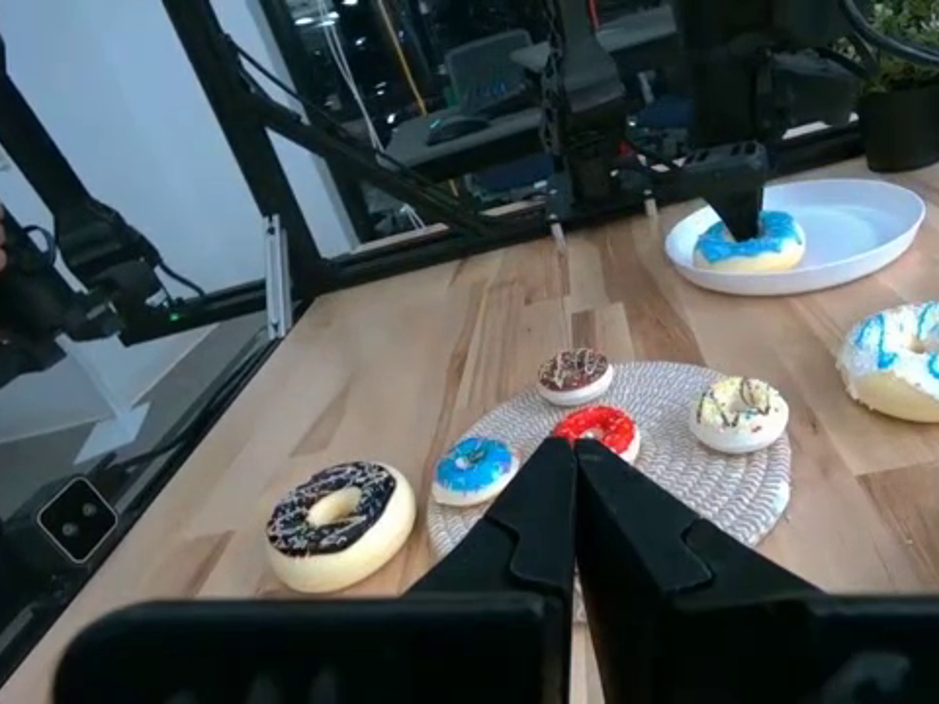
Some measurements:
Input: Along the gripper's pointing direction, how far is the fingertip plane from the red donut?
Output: ~207 millimeters
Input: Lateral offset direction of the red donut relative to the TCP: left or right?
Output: Right
